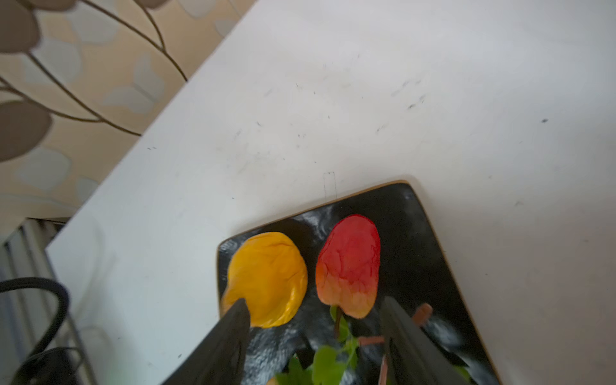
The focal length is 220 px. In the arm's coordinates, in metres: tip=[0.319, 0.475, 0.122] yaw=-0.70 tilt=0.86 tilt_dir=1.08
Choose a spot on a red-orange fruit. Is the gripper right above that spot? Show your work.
Red-orange fruit: at (348, 266)
Going straight down, the gripper lands at: (333, 297)
Offset right in the image ≈ 0.012 m
Offset up in the image ≈ 0.019 m
Image right, in the arm's axes = (cos(yaw), sin(yaw)) = (cos(-0.70), sin(-0.70)) = (0.765, -0.644)
Image up, in the arm's axes = (-sin(yaw), cos(yaw)) = (0.644, 0.765)
Move = offset right * image right + offset up * image up = 0.012 * (0.765, -0.644) + 0.019 * (0.644, 0.765) = (0.021, 0.007) m
Goal = tip + move = (0.319, 0.475) + (0.021, 0.007) = (0.340, 0.482) m
Length of the move = sqrt(0.021^2 + 0.007^2) = 0.022 m
Lined up (within 0.02 m)? 0.022 >= 0.02, so no
